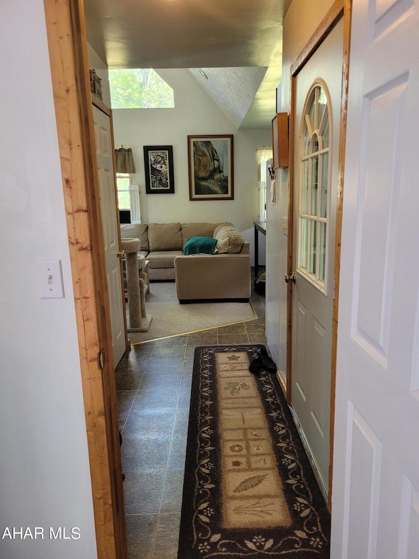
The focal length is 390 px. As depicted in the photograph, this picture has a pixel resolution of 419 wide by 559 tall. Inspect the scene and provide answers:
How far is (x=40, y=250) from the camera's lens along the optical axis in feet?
3.61

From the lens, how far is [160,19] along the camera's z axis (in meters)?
2.43

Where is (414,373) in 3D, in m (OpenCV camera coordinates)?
(0.37, 0.17, 0.69)

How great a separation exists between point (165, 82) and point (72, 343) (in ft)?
22.3

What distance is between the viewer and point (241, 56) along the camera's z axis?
319cm

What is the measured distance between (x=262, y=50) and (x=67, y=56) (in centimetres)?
250

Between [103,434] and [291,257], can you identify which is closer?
[103,434]

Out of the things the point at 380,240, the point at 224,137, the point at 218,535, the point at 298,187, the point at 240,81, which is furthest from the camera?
the point at 224,137

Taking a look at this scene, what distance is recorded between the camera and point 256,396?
2.72 metres

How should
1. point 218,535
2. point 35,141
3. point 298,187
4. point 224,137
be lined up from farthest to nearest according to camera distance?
point 224,137 → point 298,187 → point 218,535 → point 35,141

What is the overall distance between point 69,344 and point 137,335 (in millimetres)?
2878

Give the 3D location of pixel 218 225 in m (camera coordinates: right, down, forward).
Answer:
(0.16, -0.96, 6.87)

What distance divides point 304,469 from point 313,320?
2.52 ft

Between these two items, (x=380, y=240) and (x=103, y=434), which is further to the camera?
(x=103, y=434)

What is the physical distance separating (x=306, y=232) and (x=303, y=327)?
520mm

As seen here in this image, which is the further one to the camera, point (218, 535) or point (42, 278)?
point (218, 535)

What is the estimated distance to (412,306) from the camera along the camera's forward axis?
691 mm

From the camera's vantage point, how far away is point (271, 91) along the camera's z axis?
3891 mm

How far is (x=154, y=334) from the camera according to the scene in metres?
4.00

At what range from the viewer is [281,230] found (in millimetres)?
2627

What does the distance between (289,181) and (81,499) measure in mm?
1859

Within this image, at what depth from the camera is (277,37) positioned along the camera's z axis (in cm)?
279

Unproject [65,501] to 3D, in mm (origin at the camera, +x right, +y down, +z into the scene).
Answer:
(-462, 709, 1240)
